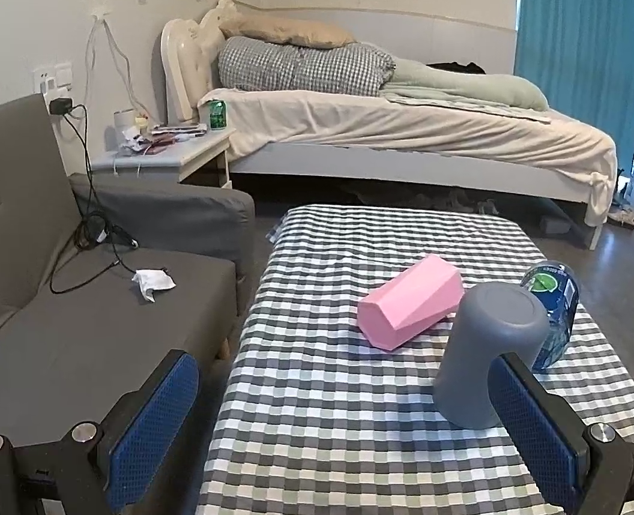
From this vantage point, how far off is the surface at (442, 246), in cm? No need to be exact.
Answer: Somewhere near 51cm.
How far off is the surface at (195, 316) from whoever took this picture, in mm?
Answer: Estimated at 696mm.
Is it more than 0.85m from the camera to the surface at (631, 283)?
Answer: yes
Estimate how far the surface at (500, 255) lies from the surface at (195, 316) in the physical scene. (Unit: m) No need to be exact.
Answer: Estimated: 0.56m.
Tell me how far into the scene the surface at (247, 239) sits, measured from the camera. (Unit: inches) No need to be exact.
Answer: Somewhere near 34in.
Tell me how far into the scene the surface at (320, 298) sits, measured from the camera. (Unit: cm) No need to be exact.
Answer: I'd say 40cm.
